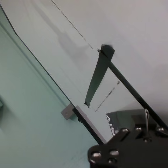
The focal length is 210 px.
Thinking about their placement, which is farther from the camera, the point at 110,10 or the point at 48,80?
the point at 48,80

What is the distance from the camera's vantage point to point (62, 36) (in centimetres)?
31.5

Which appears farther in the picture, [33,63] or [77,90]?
[33,63]

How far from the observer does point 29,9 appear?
1.234 ft

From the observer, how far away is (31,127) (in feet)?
6.284

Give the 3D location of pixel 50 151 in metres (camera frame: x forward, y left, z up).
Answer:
(1.869, 0.296, -0.588)

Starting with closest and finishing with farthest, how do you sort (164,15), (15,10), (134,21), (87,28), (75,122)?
(164,15) → (134,21) → (87,28) → (15,10) → (75,122)

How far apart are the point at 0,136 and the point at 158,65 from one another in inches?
88.70

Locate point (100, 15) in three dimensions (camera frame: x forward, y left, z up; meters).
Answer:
(0.172, -0.013, 0.055)

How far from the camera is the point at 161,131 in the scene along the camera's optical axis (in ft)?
0.437

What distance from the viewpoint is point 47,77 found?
172.9cm

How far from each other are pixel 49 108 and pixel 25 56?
18.88 inches

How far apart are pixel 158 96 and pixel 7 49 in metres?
1.849

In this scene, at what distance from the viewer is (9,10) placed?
0.607 m

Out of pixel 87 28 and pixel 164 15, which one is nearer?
pixel 164 15

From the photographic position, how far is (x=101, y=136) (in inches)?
32.10

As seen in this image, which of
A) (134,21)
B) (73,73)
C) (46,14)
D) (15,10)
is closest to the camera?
(134,21)

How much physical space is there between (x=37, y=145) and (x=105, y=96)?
68.65 inches

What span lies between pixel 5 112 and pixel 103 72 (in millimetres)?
1961

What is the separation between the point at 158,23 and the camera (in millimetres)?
122

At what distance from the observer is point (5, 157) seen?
2.167m

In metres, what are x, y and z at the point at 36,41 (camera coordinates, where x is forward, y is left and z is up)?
(0.564, 0.124, 0.113)

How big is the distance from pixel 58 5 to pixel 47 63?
0.459 metres
